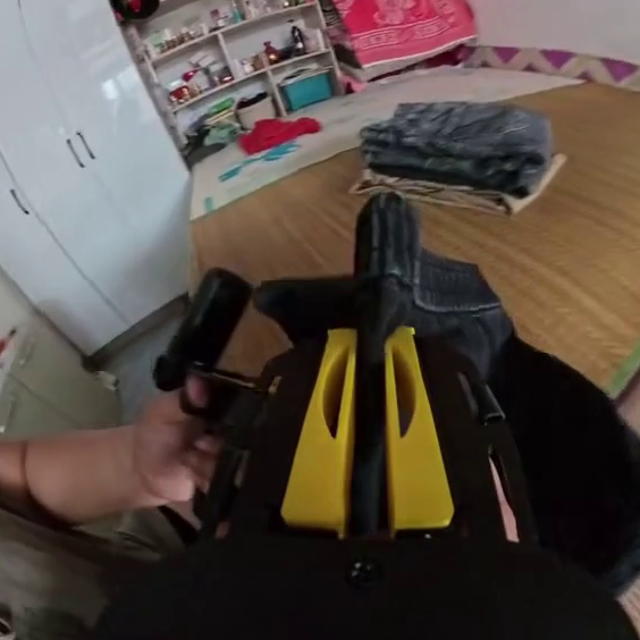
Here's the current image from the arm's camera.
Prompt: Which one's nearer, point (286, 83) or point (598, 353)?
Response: Point (598, 353).

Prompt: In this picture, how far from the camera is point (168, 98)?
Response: 2.14 m.

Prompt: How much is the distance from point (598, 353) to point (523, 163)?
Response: 0.43 m.

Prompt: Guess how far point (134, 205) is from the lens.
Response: 1.97 m.

